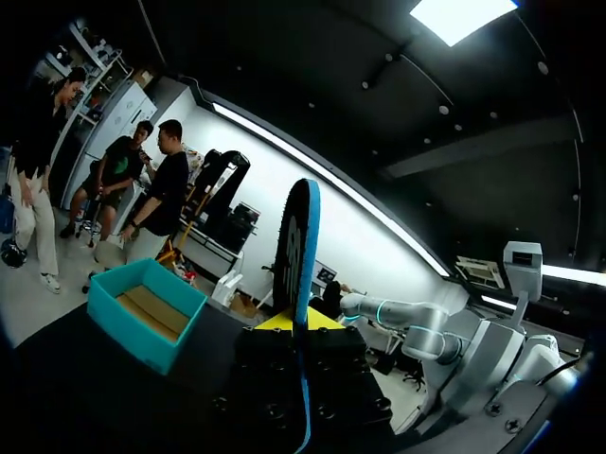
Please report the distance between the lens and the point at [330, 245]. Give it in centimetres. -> about 341.6 cm
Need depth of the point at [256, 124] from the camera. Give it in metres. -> about 2.636 m
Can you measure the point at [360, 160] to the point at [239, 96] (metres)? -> about 2.296 m
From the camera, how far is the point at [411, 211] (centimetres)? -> about 340.7 cm
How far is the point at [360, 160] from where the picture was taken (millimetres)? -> about 3104 mm
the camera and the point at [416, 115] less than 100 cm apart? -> no
